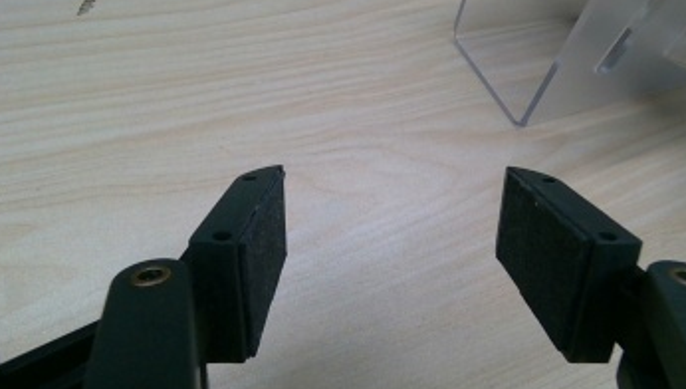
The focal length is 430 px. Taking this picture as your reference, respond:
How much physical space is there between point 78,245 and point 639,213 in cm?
21.1

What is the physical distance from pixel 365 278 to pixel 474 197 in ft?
0.185

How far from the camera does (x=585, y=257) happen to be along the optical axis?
2.91 inches

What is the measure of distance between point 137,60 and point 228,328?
16.4cm

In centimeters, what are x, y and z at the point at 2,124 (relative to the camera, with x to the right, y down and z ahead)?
(-13.2, -2.7, 17.4)

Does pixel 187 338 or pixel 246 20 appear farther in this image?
pixel 246 20

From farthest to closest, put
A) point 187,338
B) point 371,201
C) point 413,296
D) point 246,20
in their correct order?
point 246,20
point 371,201
point 413,296
point 187,338

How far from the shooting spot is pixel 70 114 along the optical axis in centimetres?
17.9

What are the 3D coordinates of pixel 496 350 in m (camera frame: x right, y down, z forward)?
(0.050, 0.050, 0.136)

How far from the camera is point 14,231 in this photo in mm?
149

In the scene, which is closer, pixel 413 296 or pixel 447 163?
pixel 413 296

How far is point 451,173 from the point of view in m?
0.174

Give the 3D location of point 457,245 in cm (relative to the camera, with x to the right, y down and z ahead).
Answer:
(4.2, 1.9, 15.6)

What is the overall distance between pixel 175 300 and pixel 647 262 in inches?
6.59

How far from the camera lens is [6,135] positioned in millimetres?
171

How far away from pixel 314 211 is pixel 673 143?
170mm

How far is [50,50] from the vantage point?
7.80 inches

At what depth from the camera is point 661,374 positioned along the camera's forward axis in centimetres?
6.4

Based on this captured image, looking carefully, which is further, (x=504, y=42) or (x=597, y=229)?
(x=504, y=42)

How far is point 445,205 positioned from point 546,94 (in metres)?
0.065

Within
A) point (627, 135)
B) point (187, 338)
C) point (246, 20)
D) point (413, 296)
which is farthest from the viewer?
point (246, 20)

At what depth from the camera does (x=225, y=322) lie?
0.077m

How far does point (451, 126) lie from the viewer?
18.8 cm
